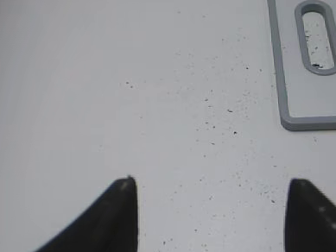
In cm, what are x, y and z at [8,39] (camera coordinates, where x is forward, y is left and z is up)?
(52.2, 19.0, 10.4)

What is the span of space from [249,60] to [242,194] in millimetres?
152

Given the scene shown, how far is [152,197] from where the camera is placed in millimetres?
369

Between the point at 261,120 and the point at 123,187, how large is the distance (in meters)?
0.298

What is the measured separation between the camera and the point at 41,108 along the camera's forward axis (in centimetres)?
44.9

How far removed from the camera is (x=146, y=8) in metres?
0.513

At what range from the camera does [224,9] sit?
1.602 ft

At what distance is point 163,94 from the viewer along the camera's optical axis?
431 millimetres

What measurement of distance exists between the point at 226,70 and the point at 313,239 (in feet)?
1.149

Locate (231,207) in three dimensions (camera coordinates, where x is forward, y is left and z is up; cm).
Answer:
(35.0, -5.3, -6.7)

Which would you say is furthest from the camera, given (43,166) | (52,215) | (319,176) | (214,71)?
(214,71)

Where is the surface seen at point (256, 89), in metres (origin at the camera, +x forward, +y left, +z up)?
(0.414, -0.088, 0.036)

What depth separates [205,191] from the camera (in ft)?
1.190

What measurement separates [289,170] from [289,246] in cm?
25.6

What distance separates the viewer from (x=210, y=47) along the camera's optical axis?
1.498 ft

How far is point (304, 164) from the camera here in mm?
360

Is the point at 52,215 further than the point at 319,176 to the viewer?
Yes

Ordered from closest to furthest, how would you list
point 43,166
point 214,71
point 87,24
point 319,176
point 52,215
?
1. point 319,176
2. point 52,215
3. point 43,166
4. point 214,71
5. point 87,24

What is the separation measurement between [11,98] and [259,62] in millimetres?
263

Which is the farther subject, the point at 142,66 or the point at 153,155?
the point at 142,66

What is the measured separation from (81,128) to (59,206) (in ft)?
0.265

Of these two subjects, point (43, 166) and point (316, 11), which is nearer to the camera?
point (43, 166)

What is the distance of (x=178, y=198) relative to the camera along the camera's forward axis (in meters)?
0.364
